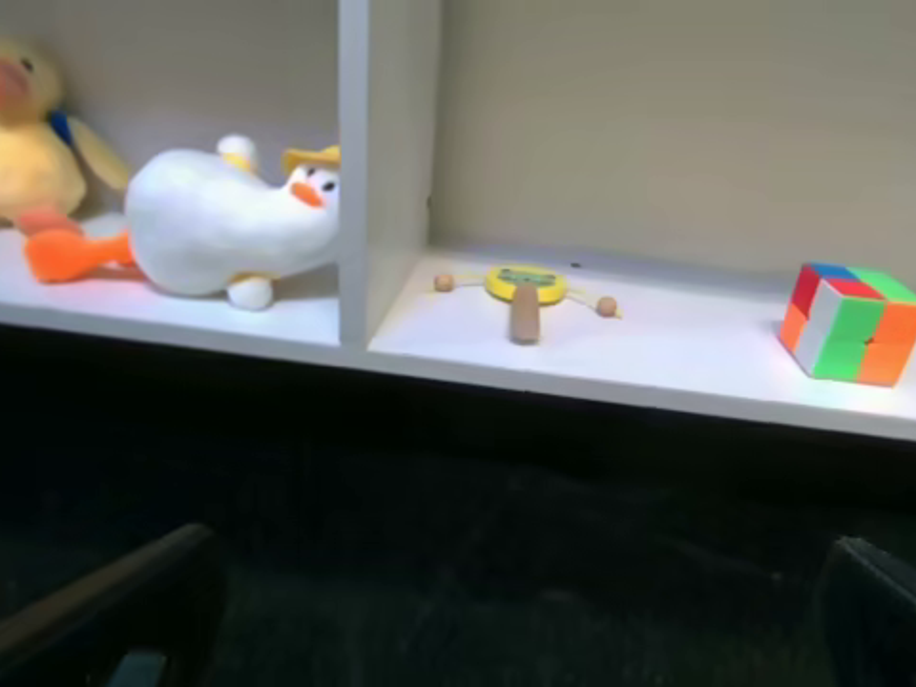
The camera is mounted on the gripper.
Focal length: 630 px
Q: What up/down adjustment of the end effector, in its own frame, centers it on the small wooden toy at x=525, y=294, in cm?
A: 7.0 down
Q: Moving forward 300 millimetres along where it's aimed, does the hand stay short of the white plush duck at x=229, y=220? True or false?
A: False.
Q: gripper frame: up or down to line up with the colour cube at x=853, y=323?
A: down
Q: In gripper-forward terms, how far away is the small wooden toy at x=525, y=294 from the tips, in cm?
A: 26.1
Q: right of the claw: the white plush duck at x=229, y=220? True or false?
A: False.
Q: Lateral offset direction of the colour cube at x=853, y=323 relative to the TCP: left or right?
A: right
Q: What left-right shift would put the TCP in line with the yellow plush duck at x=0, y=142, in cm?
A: 32.0 left
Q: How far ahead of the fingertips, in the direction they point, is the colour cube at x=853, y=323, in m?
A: 0.220
